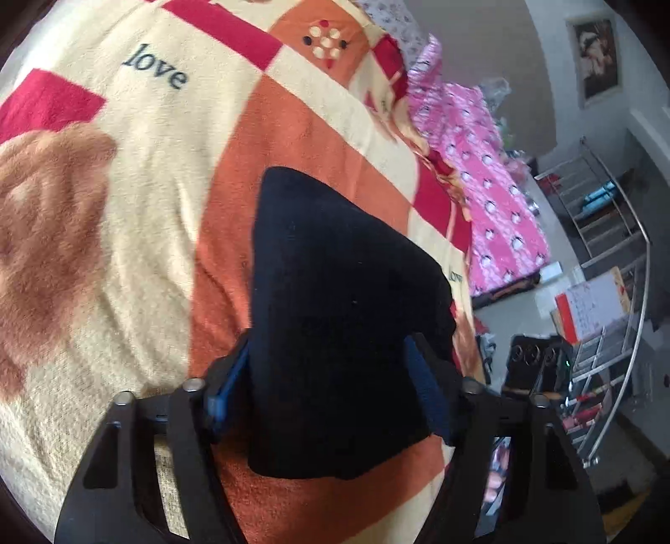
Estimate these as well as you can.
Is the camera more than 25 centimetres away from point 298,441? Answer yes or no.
no
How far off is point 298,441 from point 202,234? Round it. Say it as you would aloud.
twelve centimetres
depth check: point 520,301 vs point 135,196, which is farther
point 520,301
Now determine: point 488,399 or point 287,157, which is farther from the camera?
point 287,157
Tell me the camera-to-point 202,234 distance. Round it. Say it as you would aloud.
thirteen centimetres
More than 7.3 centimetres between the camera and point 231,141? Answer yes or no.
yes
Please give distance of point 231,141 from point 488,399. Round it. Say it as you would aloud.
twenty centimetres
